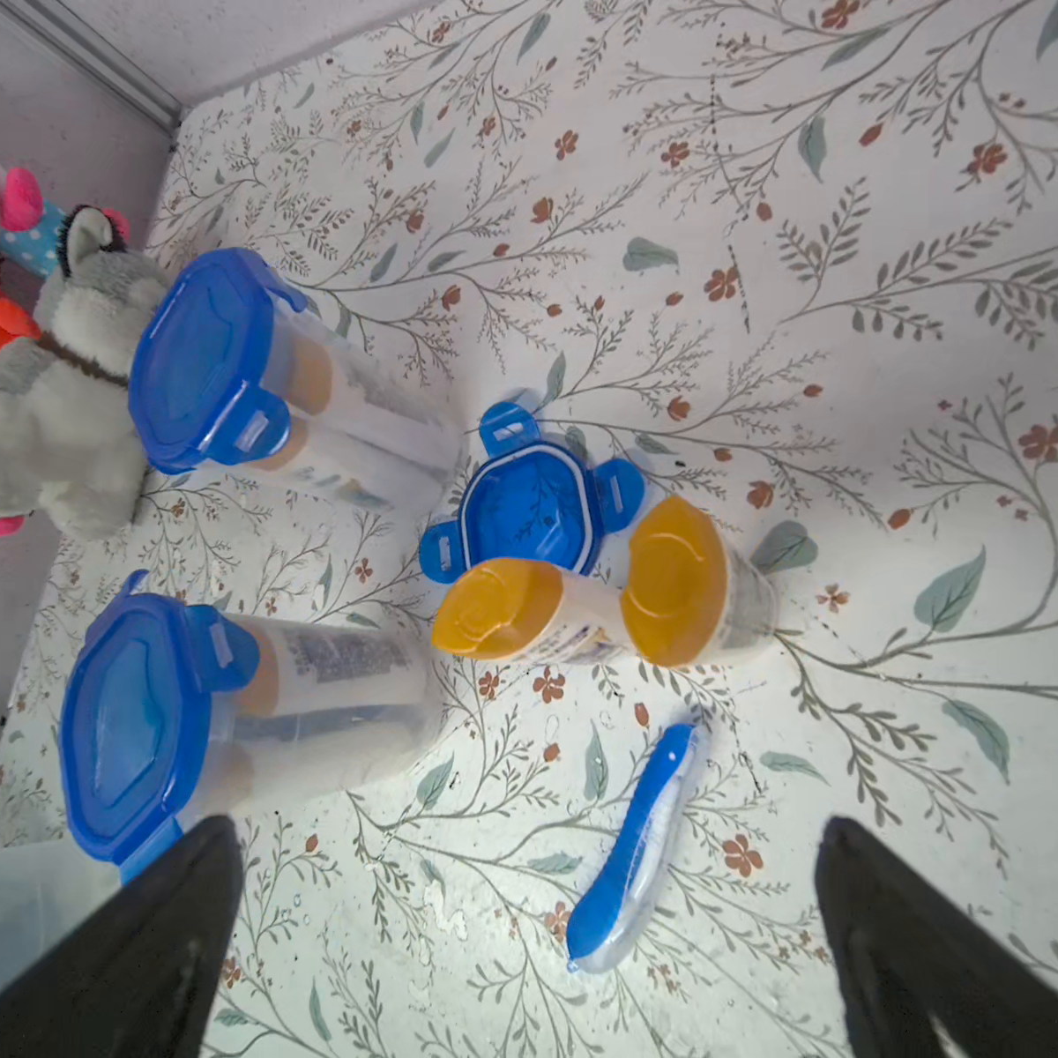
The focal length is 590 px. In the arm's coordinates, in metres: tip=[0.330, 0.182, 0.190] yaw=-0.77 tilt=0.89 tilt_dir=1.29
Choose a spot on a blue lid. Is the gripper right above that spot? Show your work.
Blue lid: pixel (163, 651)
Going straight down, the gripper lands at: (748, 768)
Gap right in the picture ≈ -0.164 m
Gap up in the picture ≈ 0.037 m
Picture right, in the arm's axes = (cos(yaw), sin(yaw)) = (cos(-0.77), sin(-0.77)) = (0.718, -0.696)
Picture up, in the arm's axes = (-sin(yaw), cos(yaw)) = (0.696, 0.718)
Move = gap right × picture right + gap up × picture up = -0.164 × (0.718, -0.696) + 0.037 × (0.696, 0.718) = (-0.092, 0.141) m
Target = tip + move = (0.330, 0.182) + (-0.092, 0.141) = (0.238, 0.323) m
Distance to move = √((-0.092)² + 0.141²) = 0.168 m
Lined up (within 0.02 m)? 0.168 ≥ 0.02, so no
